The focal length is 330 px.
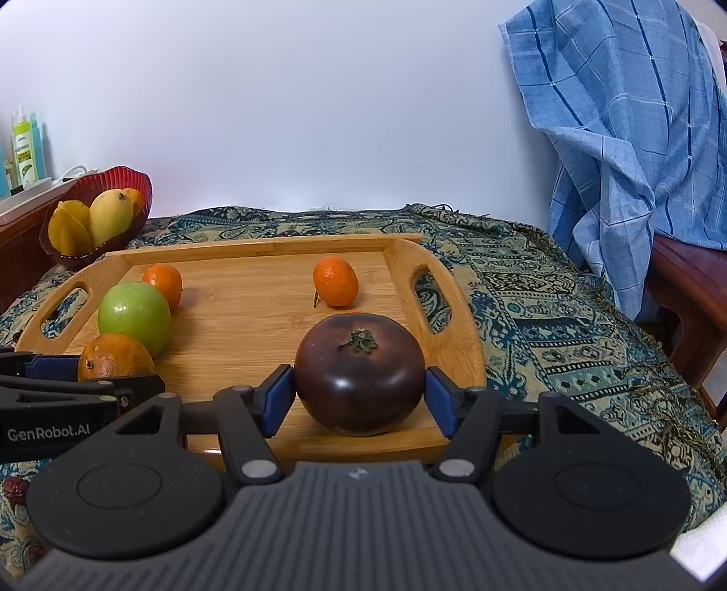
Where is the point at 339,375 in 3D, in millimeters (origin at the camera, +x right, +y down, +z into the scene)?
(-8, 33, 127)

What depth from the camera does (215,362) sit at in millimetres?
221

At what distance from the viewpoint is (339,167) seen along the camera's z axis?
2.030 feet

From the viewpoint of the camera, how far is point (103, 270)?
0.303 m

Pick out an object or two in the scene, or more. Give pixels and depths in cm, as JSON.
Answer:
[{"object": "dark purple round tomato", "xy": [358, 372], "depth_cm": 12.8}]

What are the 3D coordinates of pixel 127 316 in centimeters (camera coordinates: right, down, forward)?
(-15.5, 1.8, 18.8)

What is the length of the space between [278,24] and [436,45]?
29.6cm

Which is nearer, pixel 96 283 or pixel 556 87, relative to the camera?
pixel 96 283

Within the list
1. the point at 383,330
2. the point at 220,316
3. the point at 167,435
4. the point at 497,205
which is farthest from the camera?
the point at 497,205

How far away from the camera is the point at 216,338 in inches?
9.55

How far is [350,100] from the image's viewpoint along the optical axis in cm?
55.5

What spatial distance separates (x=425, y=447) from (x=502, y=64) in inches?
26.55

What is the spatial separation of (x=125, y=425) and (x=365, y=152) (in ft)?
2.031

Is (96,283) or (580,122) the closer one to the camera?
(96,283)

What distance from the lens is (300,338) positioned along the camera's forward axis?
0.245 m

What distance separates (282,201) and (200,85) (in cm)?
30.1

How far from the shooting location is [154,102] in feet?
1.727

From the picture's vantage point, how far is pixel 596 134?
1.303ft
